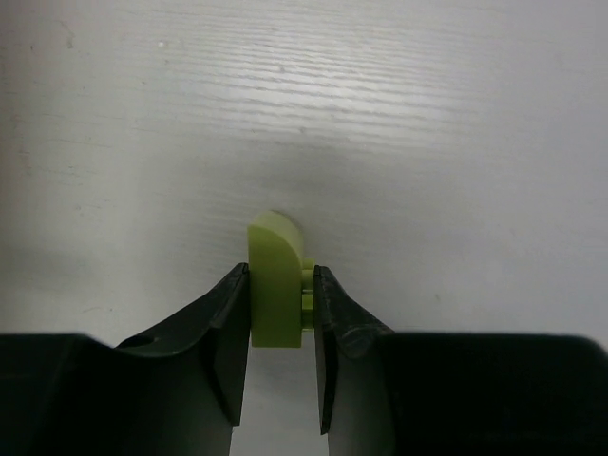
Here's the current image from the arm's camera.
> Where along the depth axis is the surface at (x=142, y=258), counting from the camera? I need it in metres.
It's 0.186 m away.
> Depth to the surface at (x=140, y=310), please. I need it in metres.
0.193 m from the camera.
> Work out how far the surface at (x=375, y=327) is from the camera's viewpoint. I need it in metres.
0.085 m.
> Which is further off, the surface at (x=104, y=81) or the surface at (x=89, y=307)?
The surface at (x=89, y=307) is more distant.
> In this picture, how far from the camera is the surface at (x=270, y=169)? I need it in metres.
0.172 m.
